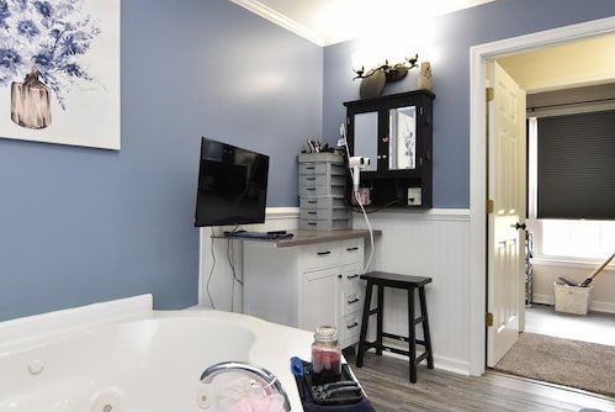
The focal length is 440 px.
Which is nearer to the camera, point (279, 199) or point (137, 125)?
point (137, 125)

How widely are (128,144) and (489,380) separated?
2.63m

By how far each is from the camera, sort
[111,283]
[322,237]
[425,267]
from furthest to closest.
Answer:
[425,267] > [322,237] > [111,283]

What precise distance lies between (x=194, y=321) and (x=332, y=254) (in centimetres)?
109

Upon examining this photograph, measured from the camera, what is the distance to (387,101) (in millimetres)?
3196

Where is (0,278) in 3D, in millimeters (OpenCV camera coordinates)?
(-1262, 296, 1781)

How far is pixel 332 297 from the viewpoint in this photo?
2.91 m

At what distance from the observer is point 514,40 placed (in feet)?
9.25

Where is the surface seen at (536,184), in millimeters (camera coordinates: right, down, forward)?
(2663, -253, 5166)

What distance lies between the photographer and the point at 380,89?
10.8 feet

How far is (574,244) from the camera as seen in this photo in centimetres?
506

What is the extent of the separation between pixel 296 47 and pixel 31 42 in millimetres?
1959

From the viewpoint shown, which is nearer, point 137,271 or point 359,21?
point 137,271

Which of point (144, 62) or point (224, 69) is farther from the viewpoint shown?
point (224, 69)

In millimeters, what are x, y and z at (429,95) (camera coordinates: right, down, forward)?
(849, -770, 3073)

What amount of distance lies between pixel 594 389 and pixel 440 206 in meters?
1.43

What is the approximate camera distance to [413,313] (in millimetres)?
2864

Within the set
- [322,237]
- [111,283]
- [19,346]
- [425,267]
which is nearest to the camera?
[19,346]

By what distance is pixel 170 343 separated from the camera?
81.7 inches

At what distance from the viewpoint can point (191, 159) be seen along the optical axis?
102 inches

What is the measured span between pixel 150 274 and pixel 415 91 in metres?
2.08

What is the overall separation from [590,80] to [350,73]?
2031mm

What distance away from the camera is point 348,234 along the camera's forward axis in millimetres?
2970
